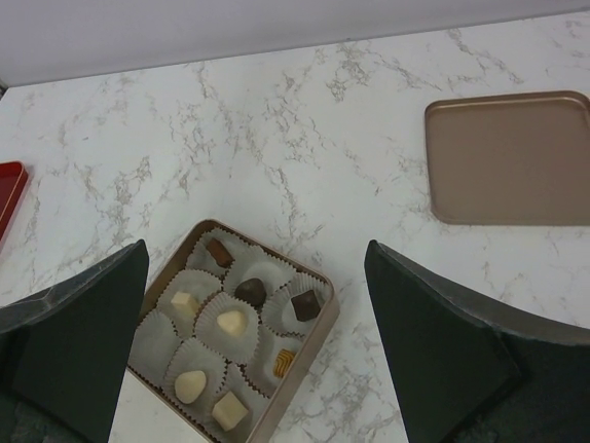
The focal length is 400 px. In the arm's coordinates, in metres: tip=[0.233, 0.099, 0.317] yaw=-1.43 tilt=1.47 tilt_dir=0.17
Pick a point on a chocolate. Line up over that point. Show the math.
Chocolate: pixel (231, 323)
Going straight down, the gripper lands at: (343, 388)
Gap right in the picture ≈ -0.112 m
Gap up in the picture ≈ 0.068 m
Picture right, in the arm's axes = (cos(yaw), sin(yaw)) = (cos(-1.43), sin(-1.43)) = (0.140, -0.990)
Picture up, in the arm's axes = (-sin(yaw), cos(yaw)) = (0.990, 0.140)
Move = gap right × picture right + gap up × picture up = -0.112 × (0.140, -0.990) + 0.068 × (0.990, 0.140) = (0.052, 0.120) m
Target = tip + move = (0.233, 0.099) + (0.052, 0.120) = (0.285, 0.219) m
Length of the move = √(0.052² + 0.120²) = 0.131 m
Lined up before moving (within 0.02 m)? 0.131 ≥ 0.02, so no
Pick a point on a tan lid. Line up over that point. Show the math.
Tan lid: pixel (508, 158)
Going straight down, the gripper lands at: (343, 388)
Gap right in the picture ≈ 0.225 m
Gap up in the picture ≈ 0.240 m
Picture right, in the arm's axes = (cos(yaw), sin(yaw)) = (cos(-1.43), sin(-1.43)) = (0.140, -0.990)
Picture up, in the arm's axes = (-sin(yaw), cos(yaw)) = (0.990, 0.140)
Move = gap right × picture right + gap up × picture up = 0.225 × (0.140, -0.990) + 0.240 × (0.990, 0.140) = (0.269, -0.189) m
Target = tip + move = (0.233, 0.099) + (0.269, -0.189) = (0.502, -0.090) m
Length of the move = √(0.269² + (-0.189)²) = 0.329 m
Lined up before moving (within 0.02 m)? 0.329 ≥ 0.02, so no
